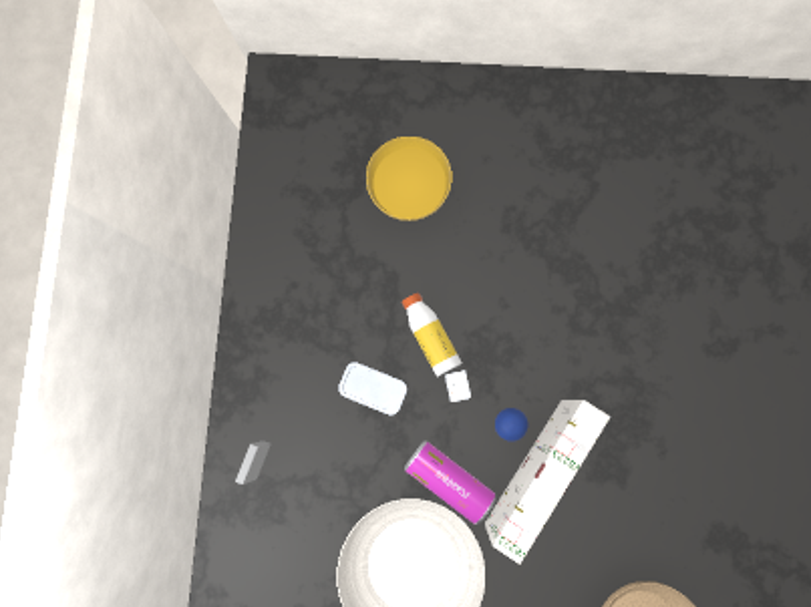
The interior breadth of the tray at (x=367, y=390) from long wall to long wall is 0.04 m.
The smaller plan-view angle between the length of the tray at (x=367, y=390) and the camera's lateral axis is 22°.
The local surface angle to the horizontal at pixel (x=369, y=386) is 0°.
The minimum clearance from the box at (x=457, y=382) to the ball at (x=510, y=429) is 0.05 m.
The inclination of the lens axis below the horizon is 81°.
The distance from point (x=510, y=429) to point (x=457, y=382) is 0.12 m.
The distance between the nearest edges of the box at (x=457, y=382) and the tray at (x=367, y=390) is 0.06 m.
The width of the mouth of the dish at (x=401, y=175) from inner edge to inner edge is 0.13 m.
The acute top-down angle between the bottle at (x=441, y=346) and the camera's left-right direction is 62°.
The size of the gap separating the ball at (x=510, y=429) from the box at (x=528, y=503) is 0.02 m.
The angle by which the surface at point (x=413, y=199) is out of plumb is 90°.
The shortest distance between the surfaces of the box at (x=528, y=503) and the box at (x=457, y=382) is 0.12 m.
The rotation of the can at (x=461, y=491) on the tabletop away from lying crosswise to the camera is 37°.
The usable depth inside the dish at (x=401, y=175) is 0.03 m.
